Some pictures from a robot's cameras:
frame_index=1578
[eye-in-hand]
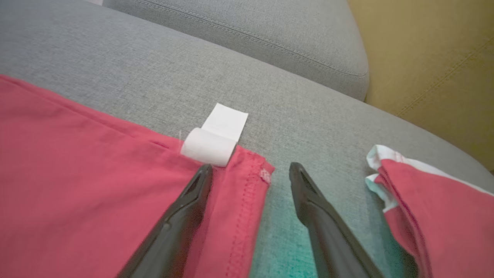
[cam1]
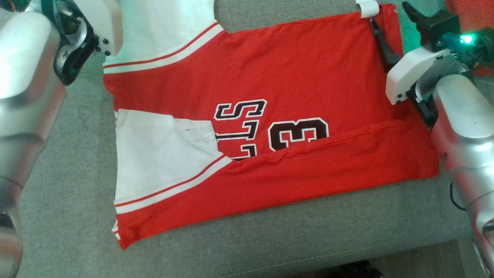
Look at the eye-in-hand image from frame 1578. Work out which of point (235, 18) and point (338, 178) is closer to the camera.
point (338, 178)

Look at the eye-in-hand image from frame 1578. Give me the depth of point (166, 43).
approximately 19.4 centimetres

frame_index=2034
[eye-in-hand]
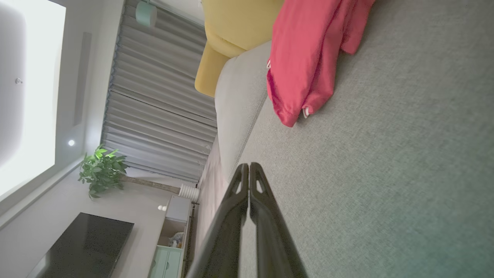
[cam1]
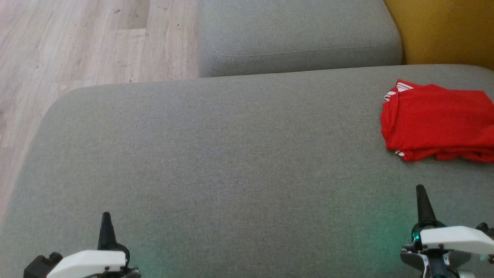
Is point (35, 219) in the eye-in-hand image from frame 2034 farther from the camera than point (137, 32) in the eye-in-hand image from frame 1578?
yep

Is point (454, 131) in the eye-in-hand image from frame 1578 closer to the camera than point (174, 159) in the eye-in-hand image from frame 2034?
yep

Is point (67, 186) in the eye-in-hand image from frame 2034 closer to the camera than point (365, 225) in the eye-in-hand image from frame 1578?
nope

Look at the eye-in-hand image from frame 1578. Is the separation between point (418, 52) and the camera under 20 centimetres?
nope

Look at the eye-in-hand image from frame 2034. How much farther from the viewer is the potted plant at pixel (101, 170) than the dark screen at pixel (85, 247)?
approximately 82.9 centimetres

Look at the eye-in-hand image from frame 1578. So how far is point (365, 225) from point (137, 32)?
approximately 26.6 centimetres

